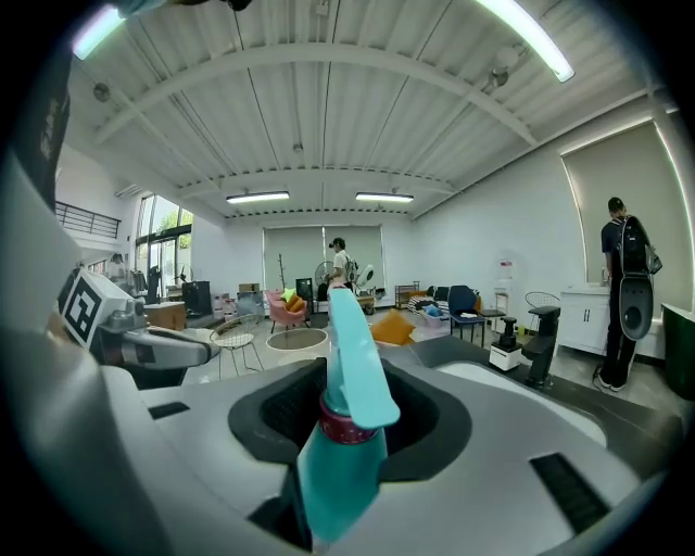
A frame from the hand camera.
Question: Estimate the distance from the camera to the surface at (225,241). In m, please. No need to be exact. Answer in JSON.
Answer: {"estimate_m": 4.1}

Question: What's the depth of the surface at (380,249) in this frame (m)? No need to be exact. Answer in JSON.
Answer: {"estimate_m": 4.9}

Question: What's the camera depth reading for the surface at (411,279) (m)? No need to be exact. Answer in JSON.
Answer: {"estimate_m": 5.0}

Question: Estimate the depth separation of the surface at (245,220) relative to the surface at (419,182). In m, please. No need to be exact. Answer in JSON.
Answer: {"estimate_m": 1.4}

